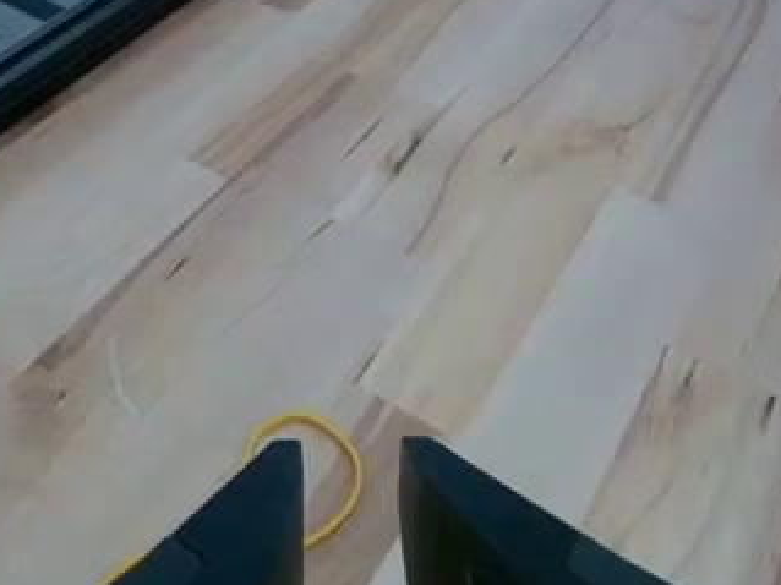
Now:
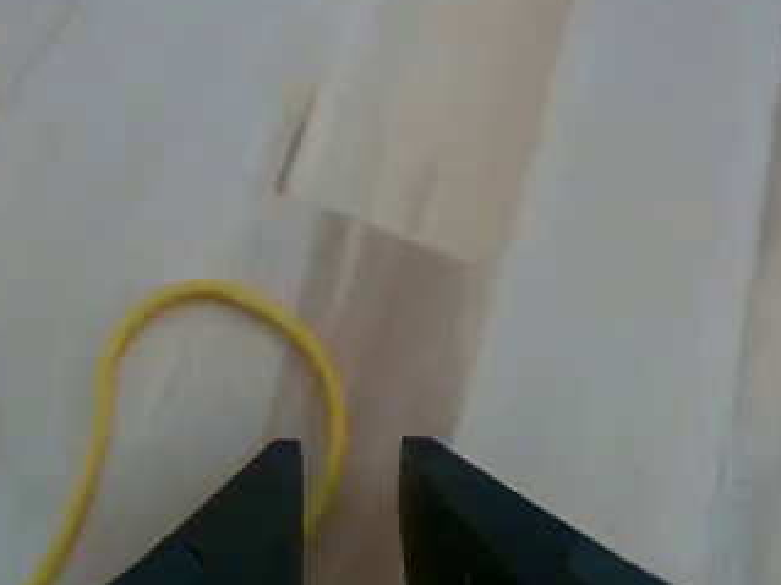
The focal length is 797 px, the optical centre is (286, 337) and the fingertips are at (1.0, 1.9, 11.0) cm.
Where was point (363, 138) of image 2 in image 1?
[402, 366]
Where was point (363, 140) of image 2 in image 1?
[402, 368]
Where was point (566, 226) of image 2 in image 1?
[500, 426]
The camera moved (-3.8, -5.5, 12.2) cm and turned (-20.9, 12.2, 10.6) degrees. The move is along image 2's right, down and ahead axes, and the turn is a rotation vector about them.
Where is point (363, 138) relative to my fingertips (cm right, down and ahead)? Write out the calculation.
In image 1: (402, 366)
Lens distortion: small
Corrected for the turn = (402, 366) rotated by (20.9, -12.2, -10.6) degrees = (208, 60)
Shift in x = 208 − 363 = -155 px
Pixels from centre = 208 − 286 = -78 px
Depth = (focal length × move right − pixels from centre × move ahead) ÷ shift = (797 × (-3.8) − (-78) × 12.2) ÷ (-155) = (-3028.6 − (-951.6)) ÷ (-155) = -2077 ÷ (-155) = 13.4 cm
Right of the camera = (x − centre x) × depth ÷ focal length = (363 − 286) × 13.4 ÷ 797 = 1.3 cm
Down from the camera = (y − centre y) × depth ÷ focal length = (138 − 337) × 13.4 ÷ 797 = -3.3 cm
Offset = (right, down, depth) − fingertips = (1.3, -3.3, 13.4) − (1.0, 1.9, 11.0) = (0.3, -5.2, 2.4) cm
If I closed now, would that point be between the fingertips? no
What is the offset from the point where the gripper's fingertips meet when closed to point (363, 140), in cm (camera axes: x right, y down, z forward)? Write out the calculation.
In image 1: (402, 368)
Lens distortion: small
Corrected for the turn = (402, 368) rotated by (20.9, -12.2, -10.6) degrees = (208, 62)
Shift in x = 208 − 363 = -155 px
Pixels from centre = 208 − 286 = -78 px
Depth = (focal length × move right − pixels from centre × move ahead) ÷ shift = (797 × (-3.8) − (-78) × 12.2) ÷ (-155) = (-3028.6 − (-951.6)) ÷ (-155) = -2077 ÷ (-155) = 13.4 cm
Right of the camera = (x − centre x) × depth ÷ focal length = (363 − 286) × 13.4 ÷ 797 = 1.3 cm
Down from the camera = (y − centre y) × depth ÷ focal length = (140 − 337) × 13.4 ÷ 797 = -3.3 cm
Offset = (right, down, depth) − fingertips = (1.3, -3.3, 13.4) − (1.0, 1.9, 11.0) = (0.3, -5.2, 2.4) cm
If I closed now, would that point be between the fingertips? no
